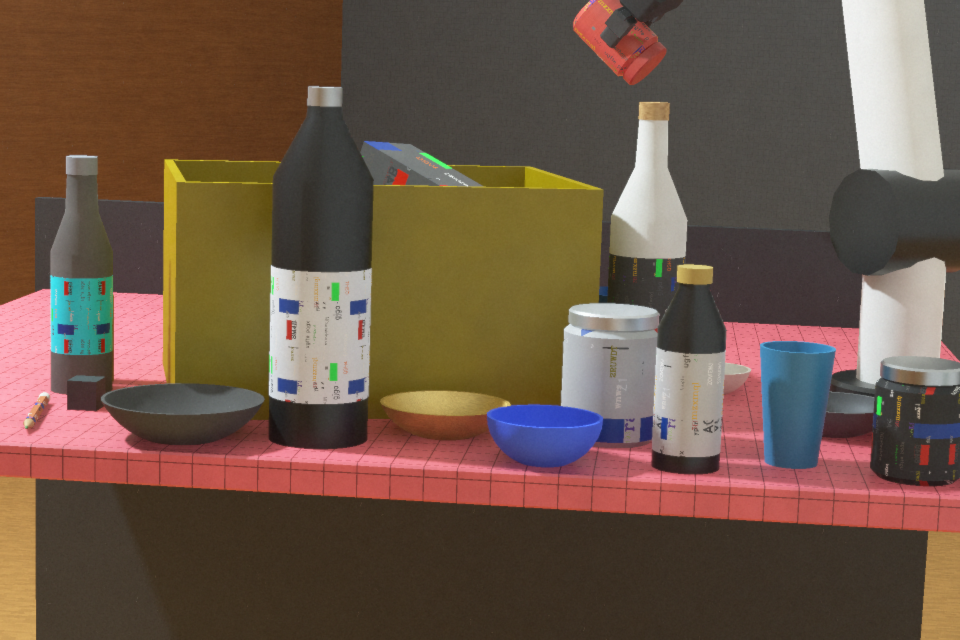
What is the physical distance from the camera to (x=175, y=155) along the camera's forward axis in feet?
18.950

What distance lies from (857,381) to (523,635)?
2.802 ft

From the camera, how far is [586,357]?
5.394 feet

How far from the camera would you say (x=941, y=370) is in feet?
5.029

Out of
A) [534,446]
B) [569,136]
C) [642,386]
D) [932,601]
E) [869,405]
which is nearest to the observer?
[534,446]

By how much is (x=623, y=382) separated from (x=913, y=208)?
1.147 feet

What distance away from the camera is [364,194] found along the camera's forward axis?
5.242 feet

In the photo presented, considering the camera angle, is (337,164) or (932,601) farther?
(932,601)

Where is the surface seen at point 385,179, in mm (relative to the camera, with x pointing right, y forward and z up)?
(-95, 1867, 142)

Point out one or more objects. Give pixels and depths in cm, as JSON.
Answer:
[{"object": "bowl", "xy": [182, 403], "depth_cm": 169.3}]

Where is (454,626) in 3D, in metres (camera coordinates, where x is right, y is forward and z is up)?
(-0.035, 2.544, -0.421)

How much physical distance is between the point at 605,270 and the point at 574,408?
844mm

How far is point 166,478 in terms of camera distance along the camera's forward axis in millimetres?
1582

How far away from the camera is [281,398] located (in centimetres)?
161.5

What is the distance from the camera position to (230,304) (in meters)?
1.703

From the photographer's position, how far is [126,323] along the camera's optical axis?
226.4cm

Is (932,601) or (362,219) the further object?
(932,601)

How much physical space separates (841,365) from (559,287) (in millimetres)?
511
